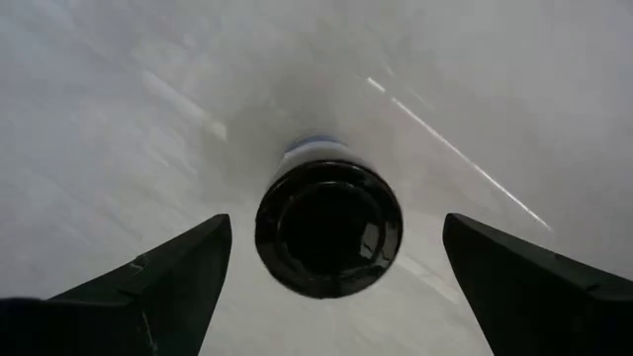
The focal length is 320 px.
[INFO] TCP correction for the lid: left by 0.6 cm, up by 0.9 cm
